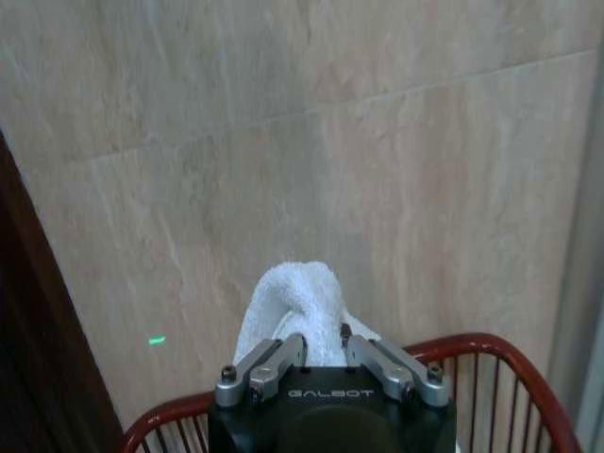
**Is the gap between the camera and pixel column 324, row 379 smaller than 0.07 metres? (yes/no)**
no

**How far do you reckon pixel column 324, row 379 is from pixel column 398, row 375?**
33 millimetres

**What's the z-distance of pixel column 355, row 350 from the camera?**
162 millimetres

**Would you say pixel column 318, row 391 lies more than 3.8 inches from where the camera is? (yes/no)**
yes

